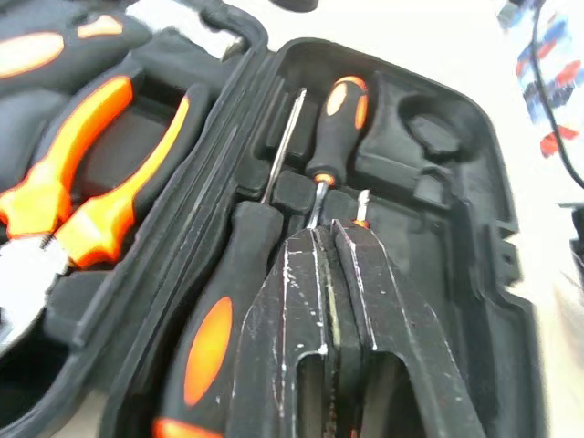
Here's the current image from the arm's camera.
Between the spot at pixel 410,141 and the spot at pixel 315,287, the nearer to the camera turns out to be the spot at pixel 315,287.
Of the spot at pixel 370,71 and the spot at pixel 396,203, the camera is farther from the spot at pixel 370,71.
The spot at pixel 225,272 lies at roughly 128 mm from the camera.
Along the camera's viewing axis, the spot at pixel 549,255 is 206 mm out.
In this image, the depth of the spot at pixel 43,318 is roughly 108 mm.
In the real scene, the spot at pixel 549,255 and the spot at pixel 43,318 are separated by 245 mm, point to point.
